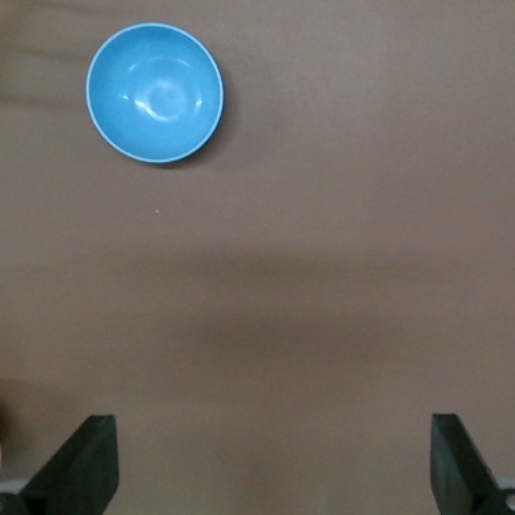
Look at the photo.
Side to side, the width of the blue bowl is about 134 mm.
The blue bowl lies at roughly 554 mm from the camera.
